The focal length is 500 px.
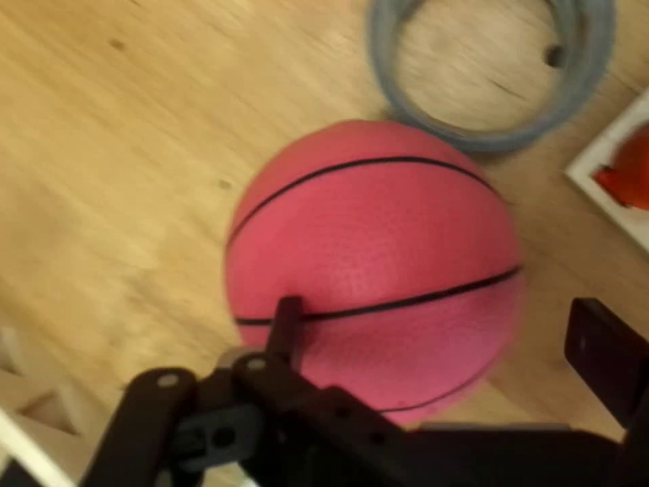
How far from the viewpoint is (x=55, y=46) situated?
0.922 ft

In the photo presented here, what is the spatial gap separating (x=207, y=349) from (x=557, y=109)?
0.742 feet

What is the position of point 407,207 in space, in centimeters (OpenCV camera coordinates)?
(2.7, -1.2, 16.1)

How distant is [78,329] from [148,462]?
257 mm

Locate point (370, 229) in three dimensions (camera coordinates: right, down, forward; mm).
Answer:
(15, -4, 158)

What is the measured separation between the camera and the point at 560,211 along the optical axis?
0.239 m

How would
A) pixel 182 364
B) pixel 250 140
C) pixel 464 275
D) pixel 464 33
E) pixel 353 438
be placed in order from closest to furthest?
pixel 353 438, pixel 464 275, pixel 464 33, pixel 250 140, pixel 182 364

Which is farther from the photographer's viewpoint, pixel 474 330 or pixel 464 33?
pixel 464 33

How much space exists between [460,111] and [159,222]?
0.175m

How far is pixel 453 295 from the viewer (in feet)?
0.526

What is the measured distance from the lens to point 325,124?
256 mm

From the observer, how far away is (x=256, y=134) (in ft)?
0.871

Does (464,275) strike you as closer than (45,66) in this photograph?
Yes

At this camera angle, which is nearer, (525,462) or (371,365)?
(525,462)

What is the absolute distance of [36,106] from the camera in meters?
0.290

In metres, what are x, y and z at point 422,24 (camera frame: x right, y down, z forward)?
(0.048, -0.106, 0.239)

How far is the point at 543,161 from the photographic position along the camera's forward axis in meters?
0.237

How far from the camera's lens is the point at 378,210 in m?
0.160

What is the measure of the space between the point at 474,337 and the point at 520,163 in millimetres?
110

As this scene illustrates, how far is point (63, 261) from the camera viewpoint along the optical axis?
1.000ft

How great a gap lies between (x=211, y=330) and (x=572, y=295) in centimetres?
19.8

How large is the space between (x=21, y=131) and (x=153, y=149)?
83mm

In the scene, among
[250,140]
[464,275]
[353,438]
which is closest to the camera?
[353,438]
